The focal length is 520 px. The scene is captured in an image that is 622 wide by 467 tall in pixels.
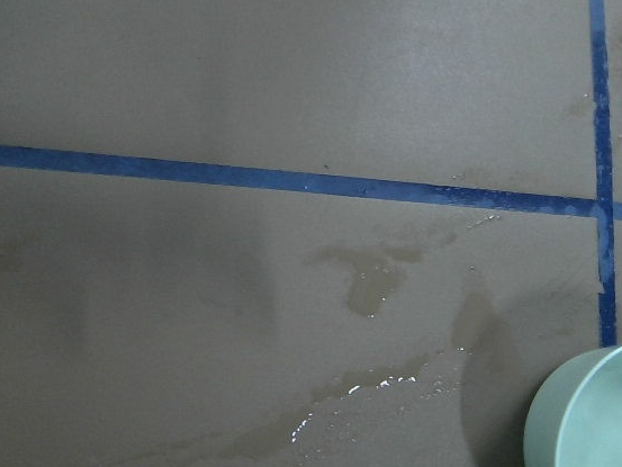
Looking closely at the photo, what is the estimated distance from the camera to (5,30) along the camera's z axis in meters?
0.246

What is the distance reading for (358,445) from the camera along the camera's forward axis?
0.250m

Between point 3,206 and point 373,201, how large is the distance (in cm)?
17.3

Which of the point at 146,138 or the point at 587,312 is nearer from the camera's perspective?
the point at 146,138

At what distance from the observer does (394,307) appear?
261 mm

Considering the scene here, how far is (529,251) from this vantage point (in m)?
0.277

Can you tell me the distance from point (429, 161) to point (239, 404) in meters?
0.154

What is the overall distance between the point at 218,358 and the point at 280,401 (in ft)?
0.117

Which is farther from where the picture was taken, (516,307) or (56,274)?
(516,307)

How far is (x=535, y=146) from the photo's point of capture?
0.285m

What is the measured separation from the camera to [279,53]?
267mm

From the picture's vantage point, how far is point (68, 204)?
0.242 metres

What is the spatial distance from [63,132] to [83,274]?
2.64 inches

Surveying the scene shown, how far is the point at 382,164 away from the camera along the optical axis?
26.9 centimetres

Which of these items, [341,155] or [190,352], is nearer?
[190,352]

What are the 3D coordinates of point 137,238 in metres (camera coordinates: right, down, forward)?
(-0.081, 0.002, 0.245)

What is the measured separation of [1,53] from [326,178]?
163 mm

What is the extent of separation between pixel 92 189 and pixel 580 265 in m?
0.252

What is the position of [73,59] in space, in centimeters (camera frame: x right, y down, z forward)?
(-11.3, -8.3, 25.0)

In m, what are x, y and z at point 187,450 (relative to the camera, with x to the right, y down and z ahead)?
(-0.056, 0.099, 0.238)

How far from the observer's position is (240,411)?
24.3 centimetres
